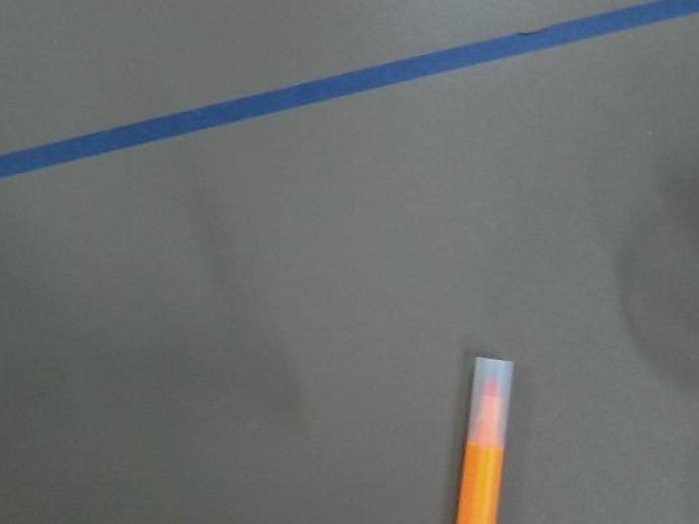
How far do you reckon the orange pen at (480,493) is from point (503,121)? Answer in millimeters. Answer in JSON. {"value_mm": 163}
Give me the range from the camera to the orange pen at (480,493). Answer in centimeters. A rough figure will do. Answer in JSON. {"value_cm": 25}
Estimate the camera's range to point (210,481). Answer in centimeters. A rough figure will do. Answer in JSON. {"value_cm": 26}
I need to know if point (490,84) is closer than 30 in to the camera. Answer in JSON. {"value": true}
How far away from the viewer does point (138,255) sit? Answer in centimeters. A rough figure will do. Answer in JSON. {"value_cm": 27}
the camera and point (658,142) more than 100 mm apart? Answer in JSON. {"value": true}
